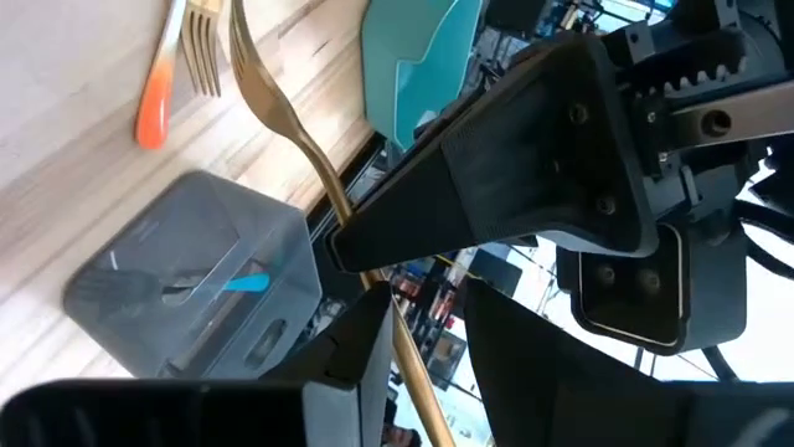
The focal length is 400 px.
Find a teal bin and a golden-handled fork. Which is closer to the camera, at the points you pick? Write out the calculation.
Teal bin: pixel (417, 31), depth ≈ 36.8 cm
Golden-handled fork: pixel (200, 24), depth ≈ 22.7 cm
Depths: 22.7 < 36.8
Closer to the camera: golden-handled fork
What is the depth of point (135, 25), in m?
0.197
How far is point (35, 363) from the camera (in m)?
0.238
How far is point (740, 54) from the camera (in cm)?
8.9
